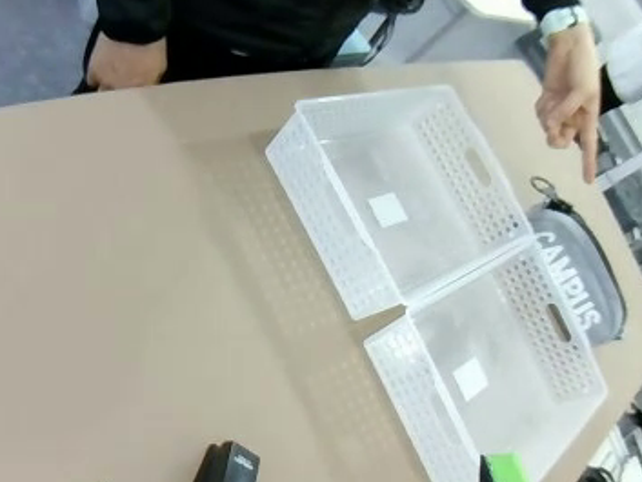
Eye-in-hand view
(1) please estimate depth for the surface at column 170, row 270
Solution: 52.8 centimetres
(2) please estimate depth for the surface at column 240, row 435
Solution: 50.3 centimetres
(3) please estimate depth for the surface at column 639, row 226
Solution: 294.5 centimetres
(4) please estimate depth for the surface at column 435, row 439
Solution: 59.0 centimetres
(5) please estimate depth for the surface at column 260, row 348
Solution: 55.2 centimetres
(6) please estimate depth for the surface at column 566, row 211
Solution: 86.4 centimetres
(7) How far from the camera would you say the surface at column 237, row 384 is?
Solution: 52.1 centimetres
